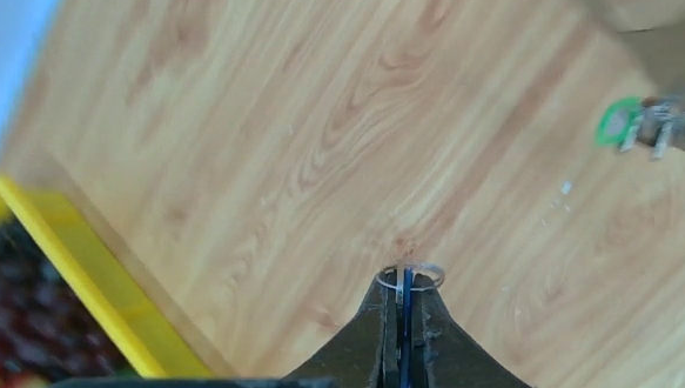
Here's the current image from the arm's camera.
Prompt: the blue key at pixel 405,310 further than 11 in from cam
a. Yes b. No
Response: b. No

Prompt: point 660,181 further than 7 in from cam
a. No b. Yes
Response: b. Yes

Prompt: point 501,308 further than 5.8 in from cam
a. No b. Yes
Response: b. Yes

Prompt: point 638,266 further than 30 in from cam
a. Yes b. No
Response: b. No

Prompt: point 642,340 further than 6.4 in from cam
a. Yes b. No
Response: a. Yes

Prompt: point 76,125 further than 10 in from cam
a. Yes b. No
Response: a. Yes

